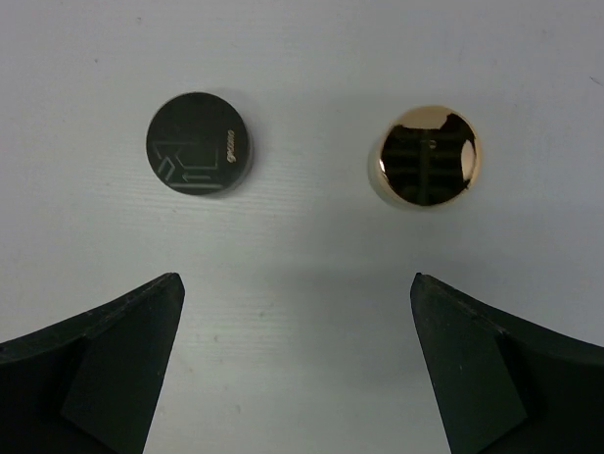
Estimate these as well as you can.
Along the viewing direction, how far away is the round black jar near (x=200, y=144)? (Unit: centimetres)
approximately 22.7 cm
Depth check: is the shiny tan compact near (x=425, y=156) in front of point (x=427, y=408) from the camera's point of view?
yep
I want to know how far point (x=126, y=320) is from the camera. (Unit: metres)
approximately 0.101 m
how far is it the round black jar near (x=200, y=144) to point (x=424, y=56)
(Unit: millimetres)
approximately 154 mm
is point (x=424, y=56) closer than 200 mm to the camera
nope
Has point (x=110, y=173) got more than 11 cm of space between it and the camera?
yep
